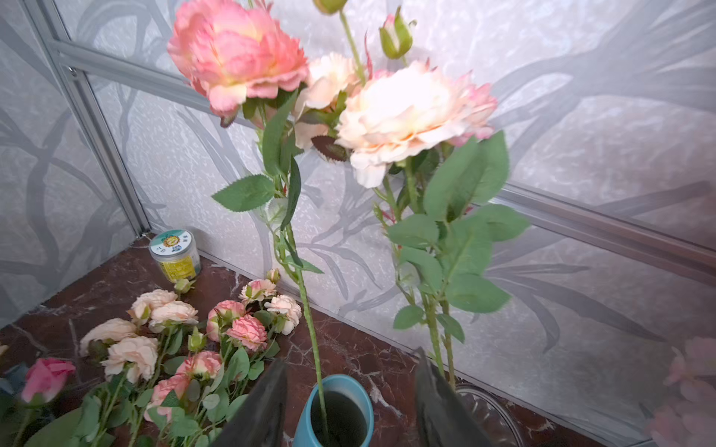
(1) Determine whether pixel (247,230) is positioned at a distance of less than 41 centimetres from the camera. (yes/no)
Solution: no
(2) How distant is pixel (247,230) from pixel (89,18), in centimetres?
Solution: about 41.4 centimetres
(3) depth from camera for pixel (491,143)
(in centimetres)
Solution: about 18.8 centimetres
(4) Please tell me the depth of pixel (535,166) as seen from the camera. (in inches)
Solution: about 12.0 inches
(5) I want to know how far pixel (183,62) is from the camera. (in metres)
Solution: about 0.152 metres
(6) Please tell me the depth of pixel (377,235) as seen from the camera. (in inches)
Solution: about 17.7 inches
